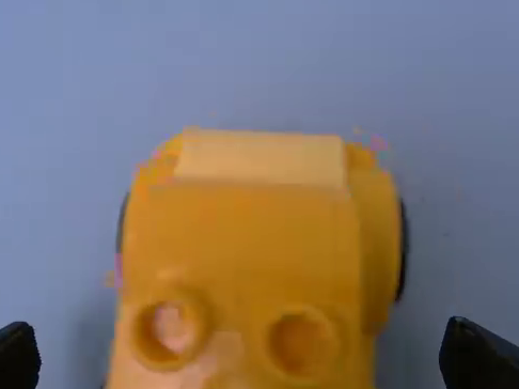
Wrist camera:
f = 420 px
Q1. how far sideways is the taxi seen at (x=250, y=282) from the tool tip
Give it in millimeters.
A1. right by 2 mm

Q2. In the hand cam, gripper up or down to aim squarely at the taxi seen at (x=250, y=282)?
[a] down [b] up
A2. [b]

